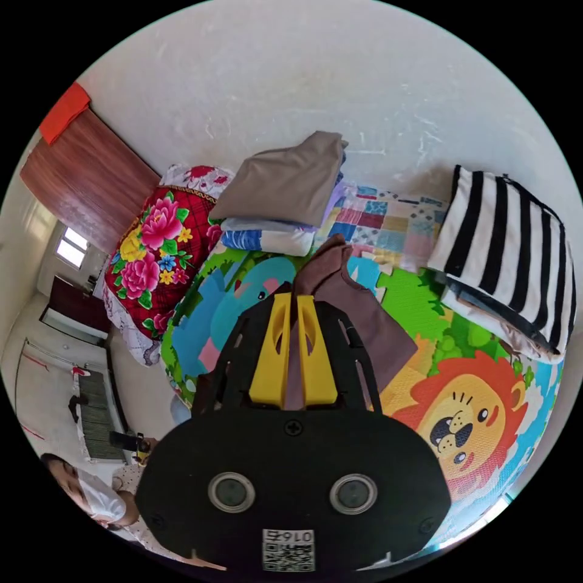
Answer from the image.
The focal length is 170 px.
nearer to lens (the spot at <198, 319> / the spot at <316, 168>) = The spot at <316, 168>.
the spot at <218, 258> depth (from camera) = 0.790 meters.
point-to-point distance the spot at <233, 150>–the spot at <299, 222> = 0.667 meters.
